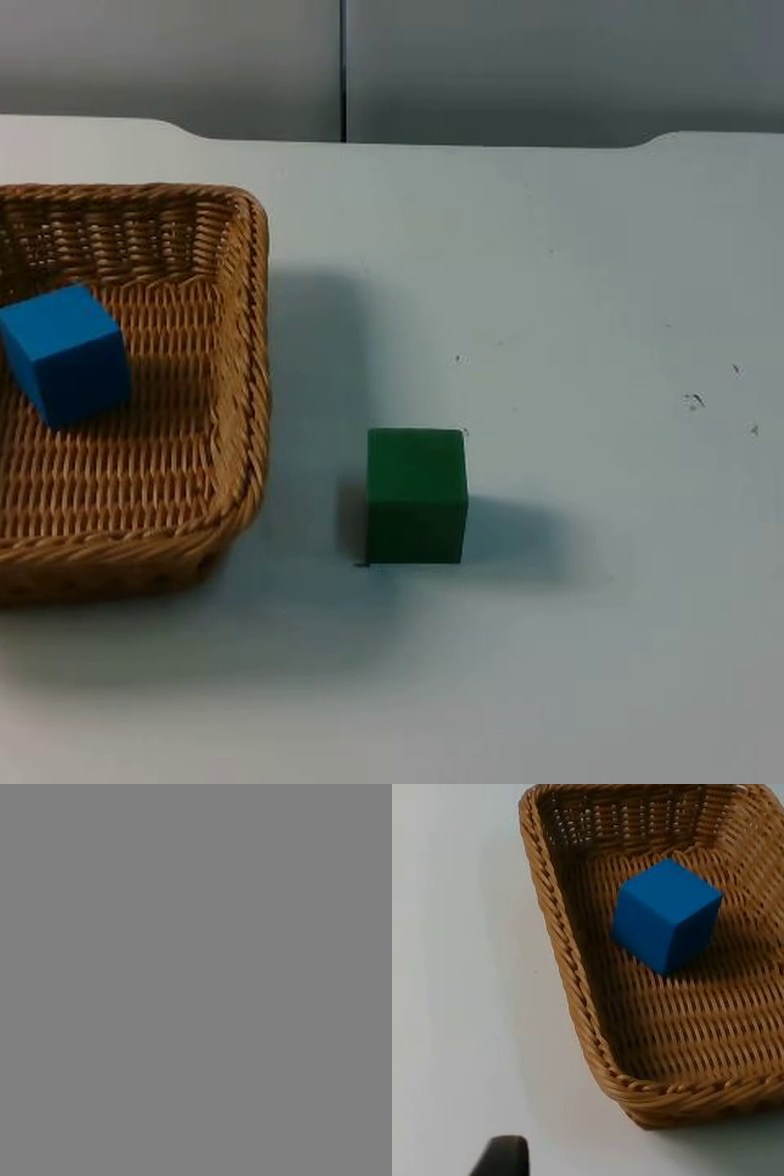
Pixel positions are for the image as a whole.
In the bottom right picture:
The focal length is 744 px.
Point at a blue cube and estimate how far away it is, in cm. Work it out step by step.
Pixel: (663, 915)
Endpoints: (635, 956), (693, 873)
Size in pixels = √((693 - 635)² + (956 - 873)²) = 101 px
Physical size ≈ 7.0 cm
Depth = focal length × physical size / size in pixels = 744 × 7.0 / 101 = 51.6 cm
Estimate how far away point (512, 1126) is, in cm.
44.9
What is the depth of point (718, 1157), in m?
0.444
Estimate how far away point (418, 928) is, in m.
0.557
